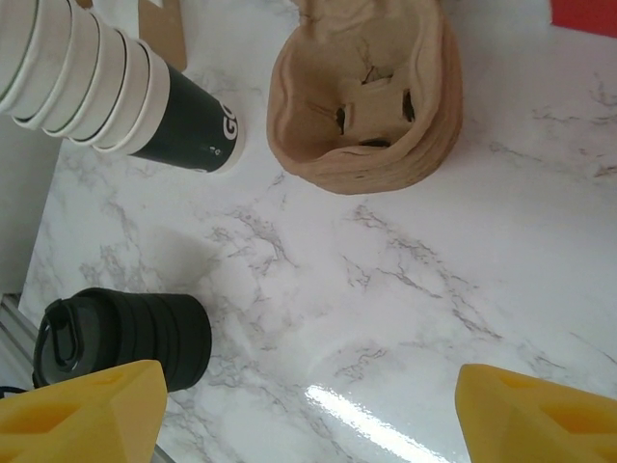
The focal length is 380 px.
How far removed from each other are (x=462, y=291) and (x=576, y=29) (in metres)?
0.162

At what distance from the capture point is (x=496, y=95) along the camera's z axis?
0.234m

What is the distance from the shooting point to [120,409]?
0.244 feet

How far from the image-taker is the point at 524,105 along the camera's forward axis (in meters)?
0.224

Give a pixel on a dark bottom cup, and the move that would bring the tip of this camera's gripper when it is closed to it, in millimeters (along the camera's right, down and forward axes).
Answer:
[188,130], offset (-89, -113, 187)

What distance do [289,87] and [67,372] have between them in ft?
0.816

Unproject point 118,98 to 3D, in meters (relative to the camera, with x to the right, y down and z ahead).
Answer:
(-0.114, -0.081, 0.226)

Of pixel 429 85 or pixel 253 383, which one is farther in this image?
pixel 253 383

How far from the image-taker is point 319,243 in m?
0.292

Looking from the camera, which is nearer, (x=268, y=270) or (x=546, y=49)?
(x=546, y=49)

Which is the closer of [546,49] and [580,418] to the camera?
[580,418]

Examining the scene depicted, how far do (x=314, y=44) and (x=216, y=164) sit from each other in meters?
0.140

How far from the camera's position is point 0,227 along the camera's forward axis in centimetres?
60.4

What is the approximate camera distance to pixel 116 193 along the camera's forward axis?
0.476m

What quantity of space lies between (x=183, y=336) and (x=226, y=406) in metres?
0.071

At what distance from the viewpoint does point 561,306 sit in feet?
0.657

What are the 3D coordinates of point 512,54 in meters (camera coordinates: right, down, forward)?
(0.126, -0.111, 0.232)

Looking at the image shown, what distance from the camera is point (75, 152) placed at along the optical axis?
0.559 metres
